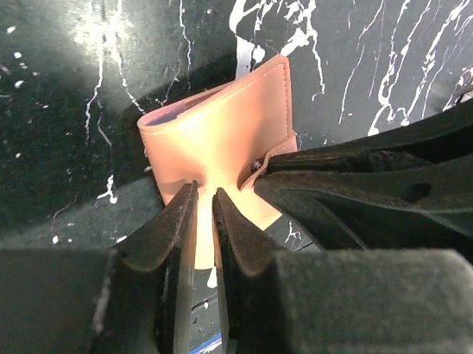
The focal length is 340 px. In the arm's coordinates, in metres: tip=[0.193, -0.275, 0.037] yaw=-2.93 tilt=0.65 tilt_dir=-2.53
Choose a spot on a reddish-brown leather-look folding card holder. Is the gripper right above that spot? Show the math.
Reddish-brown leather-look folding card holder: at (212, 138)
Where the gripper would land: (200, 188)
Gap right in the image ≈ 0.007 m
Gap up in the image ≈ 0.025 m
Image right, in the arm's axes = (cos(yaw), sin(yaw)) = (cos(-2.93), sin(-2.93)) = (-0.978, -0.210)
Image up, in the arm's axes = (-sin(yaw), cos(yaw)) = (0.210, -0.978)
Move = gap right * image right + gap up * image up = 0.007 * (-0.978, -0.210) + 0.025 * (0.210, -0.978) = (-0.002, -0.026) m
Target = tip + move = (0.193, -0.275) + (-0.002, -0.026) = (0.191, -0.301) m
Distance to move = sqrt((-0.002)^2 + (-0.026)^2) = 0.026 m
Lined up (within 0.02 m)? 0.026 >= 0.02, so no
